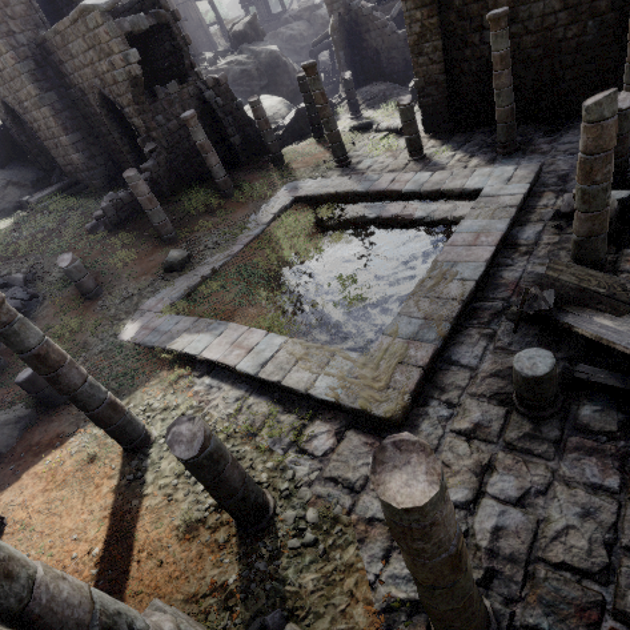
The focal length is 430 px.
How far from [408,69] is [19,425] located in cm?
2723

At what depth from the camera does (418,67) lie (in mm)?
16810

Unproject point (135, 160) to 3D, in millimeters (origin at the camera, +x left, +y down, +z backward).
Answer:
(8240, -7088, -20981)

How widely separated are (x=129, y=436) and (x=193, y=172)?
14688 mm

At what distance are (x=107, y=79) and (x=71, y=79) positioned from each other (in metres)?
2.75

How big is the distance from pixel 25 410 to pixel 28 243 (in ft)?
32.8

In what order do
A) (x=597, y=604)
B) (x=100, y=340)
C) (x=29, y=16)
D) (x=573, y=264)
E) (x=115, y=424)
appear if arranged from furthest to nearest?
(x=29, y=16) > (x=100, y=340) > (x=115, y=424) > (x=573, y=264) > (x=597, y=604)

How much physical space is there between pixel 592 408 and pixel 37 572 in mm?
6933

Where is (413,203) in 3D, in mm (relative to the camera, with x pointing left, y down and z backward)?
(-3290, -3642, -14064)

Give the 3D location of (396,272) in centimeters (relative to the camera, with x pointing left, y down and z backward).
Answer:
(-221, -111, -1135)

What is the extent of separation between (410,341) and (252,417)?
350cm

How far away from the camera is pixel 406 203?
14.2 meters

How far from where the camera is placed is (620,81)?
13.7 metres

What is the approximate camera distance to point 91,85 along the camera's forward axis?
1900cm

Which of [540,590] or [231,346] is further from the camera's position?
[231,346]

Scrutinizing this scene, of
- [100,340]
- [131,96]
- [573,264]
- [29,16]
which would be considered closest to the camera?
[573,264]

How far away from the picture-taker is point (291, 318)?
1110cm

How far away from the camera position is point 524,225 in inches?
412

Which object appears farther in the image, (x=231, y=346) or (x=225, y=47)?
(x=225, y=47)

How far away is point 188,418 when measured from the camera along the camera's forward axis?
5.75 m

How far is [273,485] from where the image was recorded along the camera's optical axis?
7.07 meters

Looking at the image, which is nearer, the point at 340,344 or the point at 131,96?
the point at 340,344

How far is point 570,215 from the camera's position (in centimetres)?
986
